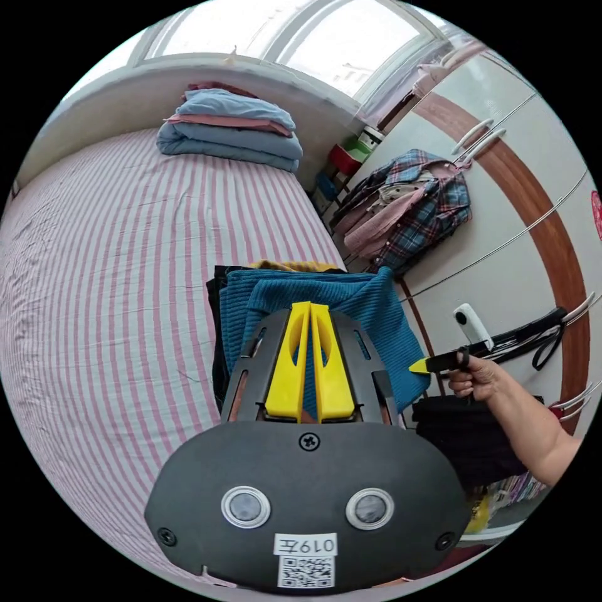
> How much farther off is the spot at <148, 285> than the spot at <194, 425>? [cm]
4.5
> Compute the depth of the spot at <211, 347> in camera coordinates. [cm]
29.5
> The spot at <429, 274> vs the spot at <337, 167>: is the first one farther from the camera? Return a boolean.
false
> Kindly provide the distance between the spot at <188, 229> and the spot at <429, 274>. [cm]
111.9
